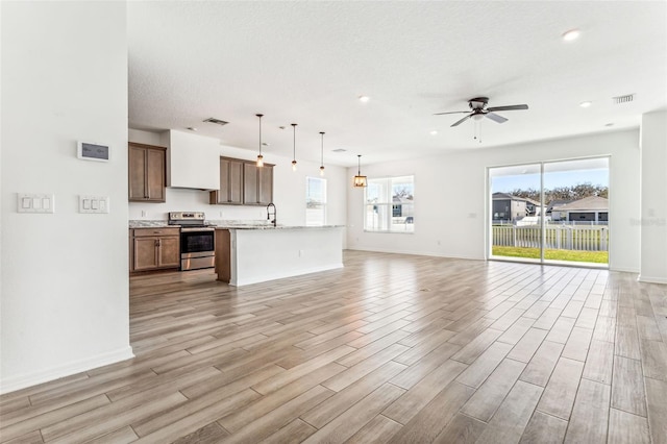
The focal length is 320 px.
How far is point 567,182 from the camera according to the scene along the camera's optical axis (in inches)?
288

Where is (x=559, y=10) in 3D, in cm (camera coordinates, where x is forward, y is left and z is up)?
(271, -190, 178)

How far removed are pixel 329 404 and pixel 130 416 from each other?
110cm

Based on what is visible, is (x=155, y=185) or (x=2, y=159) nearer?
(x=2, y=159)

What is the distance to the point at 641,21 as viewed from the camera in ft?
9.33

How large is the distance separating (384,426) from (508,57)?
377 cm

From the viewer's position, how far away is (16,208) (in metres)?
2.09

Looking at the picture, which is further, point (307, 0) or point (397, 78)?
point (397, 78)

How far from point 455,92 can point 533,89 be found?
1.02m

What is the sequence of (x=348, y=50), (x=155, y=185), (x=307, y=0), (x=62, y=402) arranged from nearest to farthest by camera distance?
(x=62, y=402) → (x=307, y=0) → (x=348, y=50) → (x=155, y=185)

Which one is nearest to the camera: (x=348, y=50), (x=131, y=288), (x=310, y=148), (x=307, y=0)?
(x=307, y=0)

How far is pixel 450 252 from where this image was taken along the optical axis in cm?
893

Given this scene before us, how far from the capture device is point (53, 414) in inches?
71.0

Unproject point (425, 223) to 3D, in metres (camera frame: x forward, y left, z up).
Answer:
(9.39, -2.69, -0.05)

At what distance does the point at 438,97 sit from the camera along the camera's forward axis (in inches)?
184

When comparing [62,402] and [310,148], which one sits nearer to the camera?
[62,402]

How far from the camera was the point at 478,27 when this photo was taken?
2.93 metres

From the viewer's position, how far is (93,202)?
2.37 m

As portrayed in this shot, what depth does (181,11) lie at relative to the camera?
2750 mm

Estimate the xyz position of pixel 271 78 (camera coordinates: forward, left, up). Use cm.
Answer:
(403, 78, 179)

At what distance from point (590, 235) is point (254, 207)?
26.0 feet

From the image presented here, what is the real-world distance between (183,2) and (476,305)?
4.37m

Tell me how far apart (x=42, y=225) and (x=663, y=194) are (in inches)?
324
